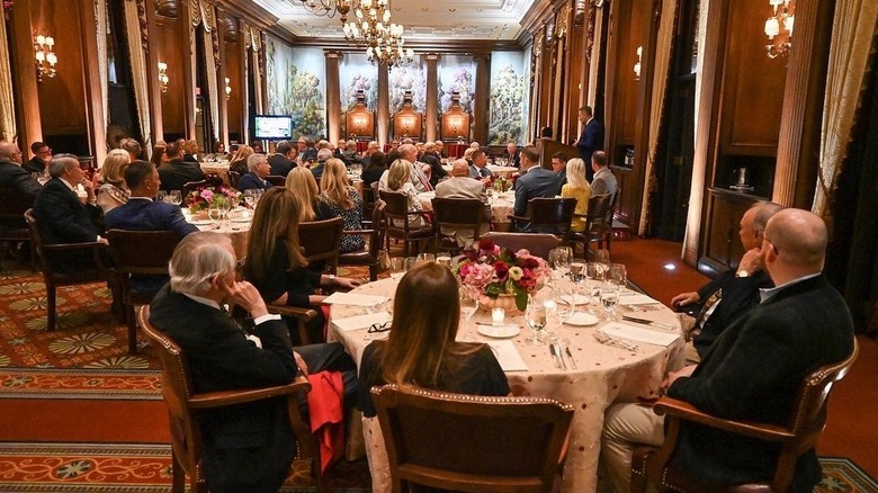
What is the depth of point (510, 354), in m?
2.365
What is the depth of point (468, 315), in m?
2.869
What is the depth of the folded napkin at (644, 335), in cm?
265.8
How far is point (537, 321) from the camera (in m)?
2.479
